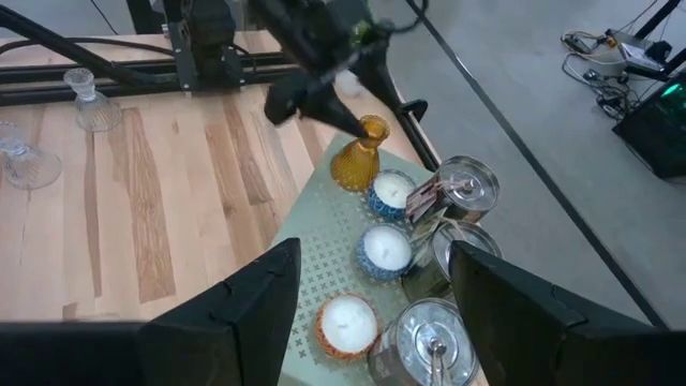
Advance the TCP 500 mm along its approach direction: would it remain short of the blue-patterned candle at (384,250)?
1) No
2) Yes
1

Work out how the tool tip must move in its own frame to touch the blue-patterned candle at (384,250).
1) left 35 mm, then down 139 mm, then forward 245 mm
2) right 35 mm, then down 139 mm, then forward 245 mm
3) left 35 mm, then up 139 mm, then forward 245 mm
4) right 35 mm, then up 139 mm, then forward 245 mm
2

